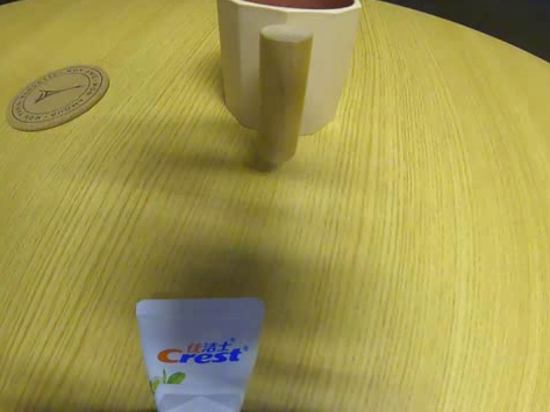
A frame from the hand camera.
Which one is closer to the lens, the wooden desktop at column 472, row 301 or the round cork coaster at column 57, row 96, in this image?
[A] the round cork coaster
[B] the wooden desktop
B
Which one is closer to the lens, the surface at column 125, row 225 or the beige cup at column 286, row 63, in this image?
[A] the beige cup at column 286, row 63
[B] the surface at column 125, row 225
A
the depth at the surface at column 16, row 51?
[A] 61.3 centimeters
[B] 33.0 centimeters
B
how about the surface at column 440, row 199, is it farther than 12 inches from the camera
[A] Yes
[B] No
B
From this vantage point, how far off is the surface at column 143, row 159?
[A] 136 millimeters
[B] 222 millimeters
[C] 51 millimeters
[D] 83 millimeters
B
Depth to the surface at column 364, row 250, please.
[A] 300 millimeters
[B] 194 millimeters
B
